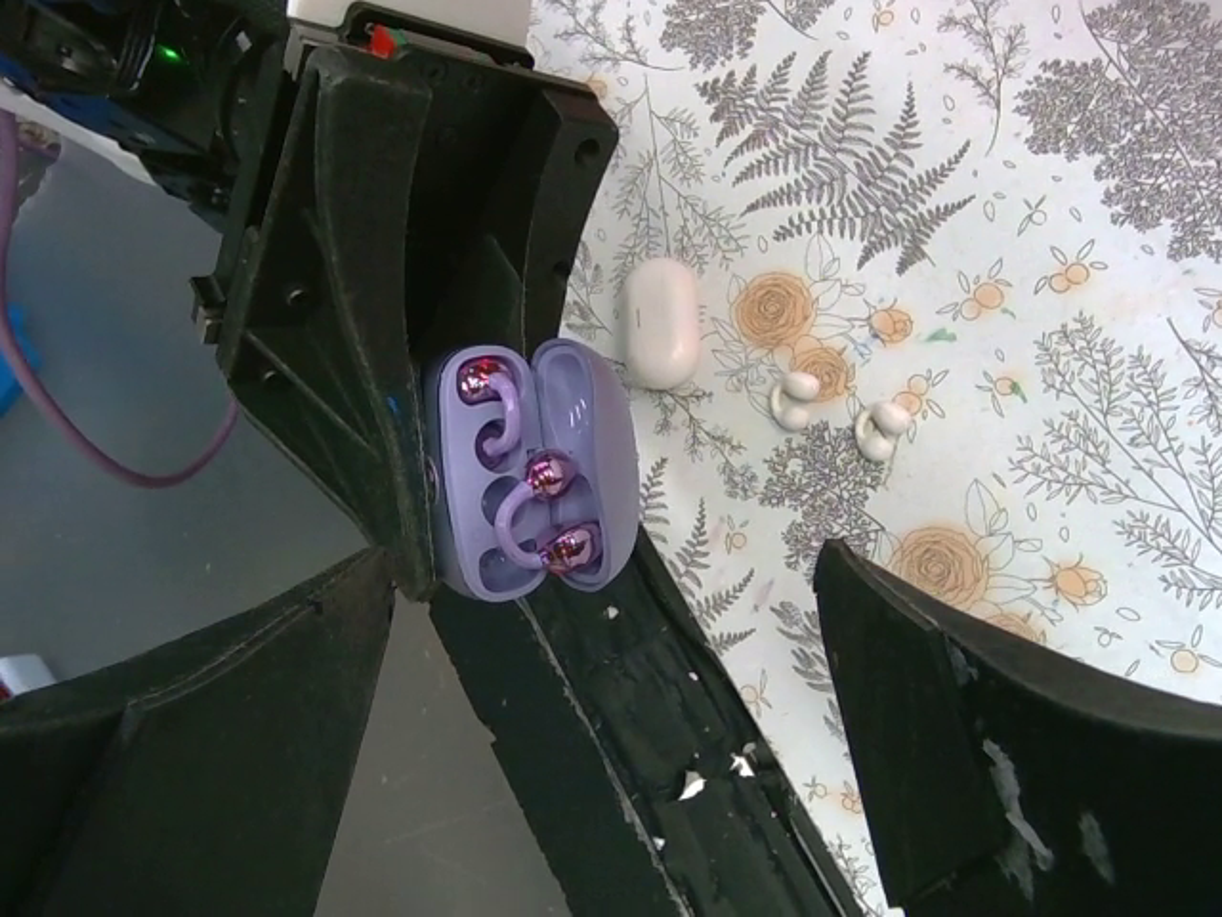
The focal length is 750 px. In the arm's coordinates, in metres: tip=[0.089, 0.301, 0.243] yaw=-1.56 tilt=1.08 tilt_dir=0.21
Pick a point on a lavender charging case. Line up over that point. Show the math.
Lavender charging case: at (575, 402)
Where the gripper would land: (777, 584)
Offset right in the picture ~ -0.016 m
Offset up in the picture ~ 0.039 m
Picture right, in the arm's axes = (cos(yaw), sin(yaw)) = (cos(-1.56), sin(-1.56)) = (0.011, -1.000)
Picture up, in the arm's axes = (-sin(yaw), cos(yaw)) = (1.000, 0.011)
Move = offset right * picture right + offset up * picture up = -0.016 * (0.011, -1.000) + 0.039 * (1.000, 0.011) = (0.039, 0.016) m
New position = tip + move = (0.089, 0.301) + (0.039, 0.016) = (0.128, 0.317) m
Distance to move = sqrt(0.039**2 + 0.016**2) = 0.042 m
Already lined up (within 0.02 m)? 0.042 >= 0.02, so no
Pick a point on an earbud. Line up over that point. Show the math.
Earbud: at (795, 390)
Where the gripper would land: (777, 584)
Offset right in the picture ~ 0.014 m
Offset up in the picture ~ 0.090 m
Picture right, in the arm's axes = (cos(yaw), sin(yaw)) = (cos(-1.56), sin(-1.56)) = (0.011, -1.000)
Picture up, in the arm's axes = (-sin(yaw), cos(yaw)) = (1.000, 0.011)
Move = offset right * picture right + offset up * picture up = 0.014 * (0.011, -1.000) + 0.090 * (1.000, 0.011) = (0.090, -0.013) m
New position = tip + move = (0.089, 0.301) + (0.090, -0.013) = (0.179, 0.288) m
Distance to move = sqrt(0.090**2 + (-0.013)**2) = 0.091 m
Already lined up (within 0.02 m)? 0.091 >= 0.02, so no
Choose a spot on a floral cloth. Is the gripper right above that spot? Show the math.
Floral cloth: at (944, 209)
Where the gripper would land: (777, 584)
Offset right in the picture ~ 0.087 m
Offset up in the picture ~ 0.175 m
Picture right, in the arm's axes = (cos(yaw), sin(yaw)) = (cos(-1.56), sin(-1.56)) = (0.011, -1.000)
Picture up, in the arm's axes = (-sin(yaw), cos(yaw)) = (1.000, 0.011)
Move = offset right * picture right + offset up * picture up = 0.087 * (0.011, -1.000) + 0.175 * (1.000, 0.011) = (0.176, -0.085) m
New position = tip + move = (0.089, 0.301) + (0.176, -0.085) = (0.265, 0.216) m
Distance to move = sqrt(0.176**2 + (-0.085)**2) = 0.195 m
Lined up (within 0.02 m)? 0.195 >= 0.02, so no
